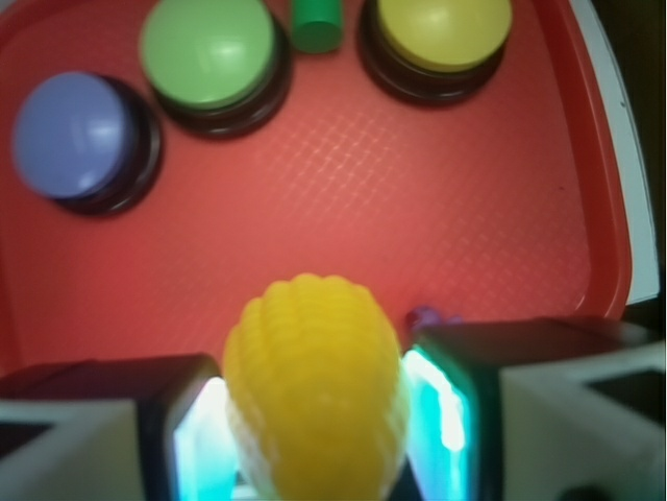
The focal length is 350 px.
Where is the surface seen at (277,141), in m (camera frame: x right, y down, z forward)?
(-0.023, -0.067, 0.201)

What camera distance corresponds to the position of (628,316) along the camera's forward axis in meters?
0.203

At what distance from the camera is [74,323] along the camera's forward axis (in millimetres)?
207

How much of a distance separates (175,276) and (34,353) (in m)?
0.110

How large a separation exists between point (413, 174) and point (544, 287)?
0.342 feet

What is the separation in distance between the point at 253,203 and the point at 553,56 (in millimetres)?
205

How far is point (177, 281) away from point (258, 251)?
0.053m

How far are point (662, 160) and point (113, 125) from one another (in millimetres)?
336

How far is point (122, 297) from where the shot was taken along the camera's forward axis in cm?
20.6

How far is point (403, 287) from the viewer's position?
20.1 cm

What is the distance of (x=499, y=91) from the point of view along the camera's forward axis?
198 mm

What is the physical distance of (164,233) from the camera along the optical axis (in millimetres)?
204

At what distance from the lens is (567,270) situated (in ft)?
0.656

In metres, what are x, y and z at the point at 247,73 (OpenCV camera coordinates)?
(-0.035, -0.091, 0.168)

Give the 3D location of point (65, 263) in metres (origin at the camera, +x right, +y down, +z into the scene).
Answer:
(-0.158, 0.005, 0.206)

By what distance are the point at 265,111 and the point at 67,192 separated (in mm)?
116

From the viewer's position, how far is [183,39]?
16.5 centimetres

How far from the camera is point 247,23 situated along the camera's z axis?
6.52 inches
